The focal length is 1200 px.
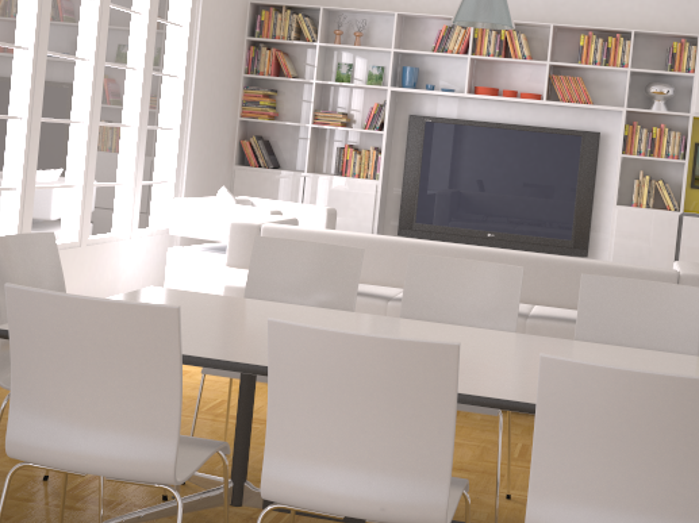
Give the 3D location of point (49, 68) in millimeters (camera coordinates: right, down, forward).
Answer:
(-1815, -1170, 7227)

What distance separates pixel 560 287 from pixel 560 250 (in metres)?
4.06

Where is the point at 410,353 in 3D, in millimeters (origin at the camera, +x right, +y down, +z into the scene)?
(144, 215, 2842)

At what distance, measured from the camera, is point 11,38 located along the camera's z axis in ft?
22.1

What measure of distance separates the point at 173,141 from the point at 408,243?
344 centimetres

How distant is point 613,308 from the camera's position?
4728mm

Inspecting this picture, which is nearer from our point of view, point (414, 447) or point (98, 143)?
point (414, 447)

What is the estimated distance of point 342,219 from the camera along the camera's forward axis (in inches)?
411

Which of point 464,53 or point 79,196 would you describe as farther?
point 464,53

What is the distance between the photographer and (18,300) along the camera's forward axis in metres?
3.08

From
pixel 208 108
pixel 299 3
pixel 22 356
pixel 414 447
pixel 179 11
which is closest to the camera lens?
pixel 414 447

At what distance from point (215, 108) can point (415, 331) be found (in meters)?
6.12

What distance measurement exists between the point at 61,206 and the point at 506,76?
14.2 ft

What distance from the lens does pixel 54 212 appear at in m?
7.55

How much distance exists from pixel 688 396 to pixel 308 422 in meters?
0.91

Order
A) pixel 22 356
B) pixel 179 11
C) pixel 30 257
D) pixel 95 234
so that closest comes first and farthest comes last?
pixel 22 356
pixel 30 257
pixel 95 234
pixel 179 11

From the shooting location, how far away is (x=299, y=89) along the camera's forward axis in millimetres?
10732

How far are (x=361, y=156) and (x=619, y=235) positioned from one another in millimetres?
2309

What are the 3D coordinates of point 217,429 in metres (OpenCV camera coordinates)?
(-0.60, 0.76, 5.53)

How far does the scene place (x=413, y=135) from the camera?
10450 millimetres

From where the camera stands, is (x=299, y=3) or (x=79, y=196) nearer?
(x=79, y=196)

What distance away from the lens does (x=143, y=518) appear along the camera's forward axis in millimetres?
3902

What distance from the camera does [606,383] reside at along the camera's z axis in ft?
8.99
